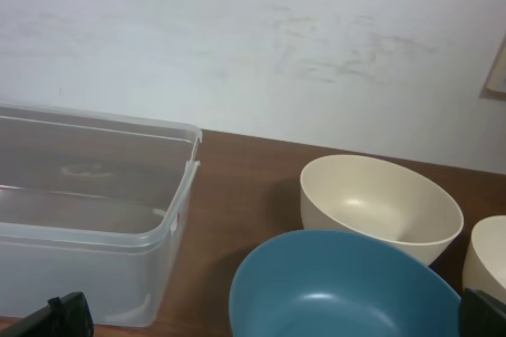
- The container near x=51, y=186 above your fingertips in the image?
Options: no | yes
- yes
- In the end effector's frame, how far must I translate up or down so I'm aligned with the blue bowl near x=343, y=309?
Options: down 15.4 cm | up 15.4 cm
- down 15.4 cm
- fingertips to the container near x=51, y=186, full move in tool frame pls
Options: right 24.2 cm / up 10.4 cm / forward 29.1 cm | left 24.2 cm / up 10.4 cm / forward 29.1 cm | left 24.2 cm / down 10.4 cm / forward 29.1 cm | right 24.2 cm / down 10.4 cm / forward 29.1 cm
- left 24.2 cm / down 10.4 cm / forward 29.1 cm
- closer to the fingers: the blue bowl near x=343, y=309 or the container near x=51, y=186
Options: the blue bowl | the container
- the blue bowl
